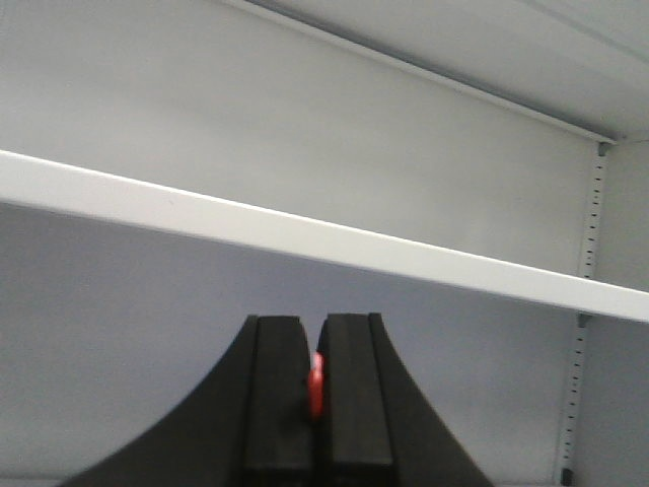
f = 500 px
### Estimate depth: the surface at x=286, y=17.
That's 58.0 cm.

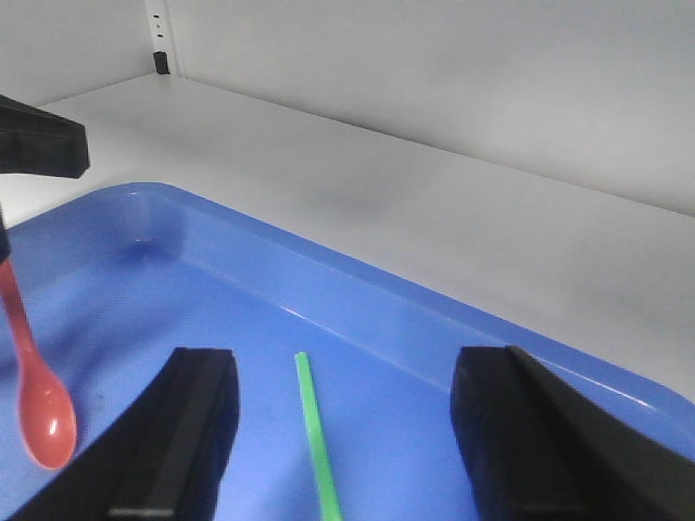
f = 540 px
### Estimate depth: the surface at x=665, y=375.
That's 23.1 cm.

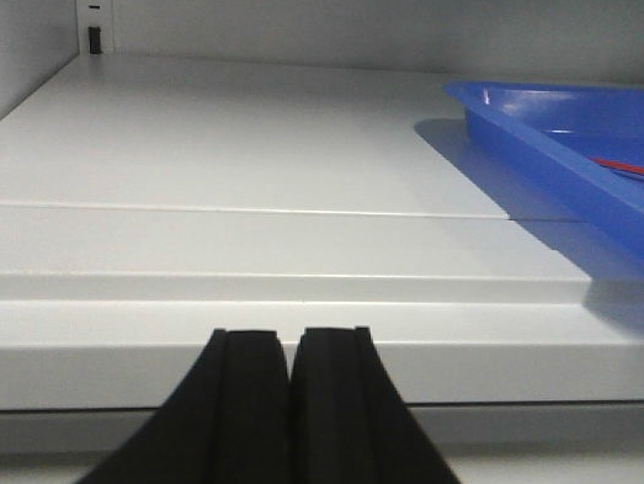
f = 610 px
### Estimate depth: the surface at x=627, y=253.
That's 24.9 cm.

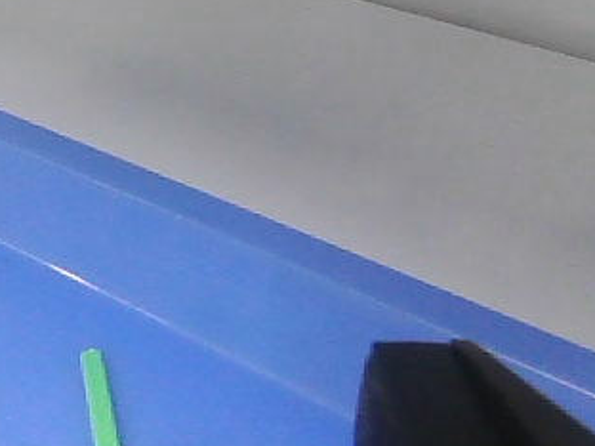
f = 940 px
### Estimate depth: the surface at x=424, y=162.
That's 31.9 cm.

